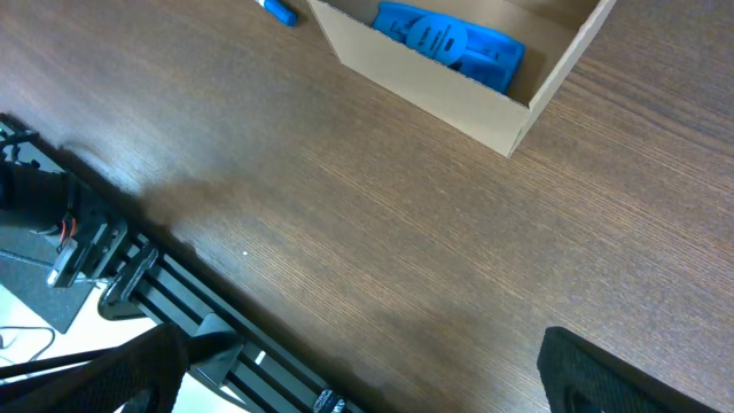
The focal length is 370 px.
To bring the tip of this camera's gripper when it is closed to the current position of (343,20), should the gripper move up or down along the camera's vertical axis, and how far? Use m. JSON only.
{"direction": "up", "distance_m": 0.178}

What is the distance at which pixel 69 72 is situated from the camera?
46.8 cm

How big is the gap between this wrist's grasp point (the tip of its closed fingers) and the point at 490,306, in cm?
24.0

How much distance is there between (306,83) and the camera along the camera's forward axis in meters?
0.384

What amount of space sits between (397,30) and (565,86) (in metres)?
0.161

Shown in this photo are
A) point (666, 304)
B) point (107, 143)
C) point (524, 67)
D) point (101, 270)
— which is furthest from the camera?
point (107, 143)

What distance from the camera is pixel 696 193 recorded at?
286 millimetres

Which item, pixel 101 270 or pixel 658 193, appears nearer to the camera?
pixel 658 193

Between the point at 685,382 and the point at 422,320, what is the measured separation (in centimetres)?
19.1

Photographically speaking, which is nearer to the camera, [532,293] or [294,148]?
[532,293]

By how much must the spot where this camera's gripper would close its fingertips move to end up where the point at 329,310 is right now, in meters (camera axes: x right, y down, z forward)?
(-0.030, 0.060, 0.242)

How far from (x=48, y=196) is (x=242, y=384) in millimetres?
260

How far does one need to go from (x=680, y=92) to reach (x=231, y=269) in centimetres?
42.5

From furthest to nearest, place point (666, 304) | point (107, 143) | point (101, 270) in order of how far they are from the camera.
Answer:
point (107, 143), point (101, 270), point (666, 304)

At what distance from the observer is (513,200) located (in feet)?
1.039

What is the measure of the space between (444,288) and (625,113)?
0.692 ft

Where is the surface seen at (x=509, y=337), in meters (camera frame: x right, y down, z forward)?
(0.118, 0.107, 0.298)

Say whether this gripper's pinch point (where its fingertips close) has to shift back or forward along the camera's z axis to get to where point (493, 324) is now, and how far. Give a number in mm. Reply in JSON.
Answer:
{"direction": "forward", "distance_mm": 208}

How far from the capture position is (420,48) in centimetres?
33.0

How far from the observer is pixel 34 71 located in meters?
0.483

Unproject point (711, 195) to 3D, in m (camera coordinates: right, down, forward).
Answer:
(0.267, -0.007, 0.283)

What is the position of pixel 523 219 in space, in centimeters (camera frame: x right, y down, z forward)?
(13.4, 1.2, 31.2)

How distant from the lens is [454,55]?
1.055 feet

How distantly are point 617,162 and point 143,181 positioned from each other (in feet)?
1.525

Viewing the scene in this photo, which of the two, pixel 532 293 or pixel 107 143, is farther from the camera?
pixel 107 143

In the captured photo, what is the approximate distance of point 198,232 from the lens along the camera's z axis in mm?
383

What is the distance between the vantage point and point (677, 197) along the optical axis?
0.945 ft
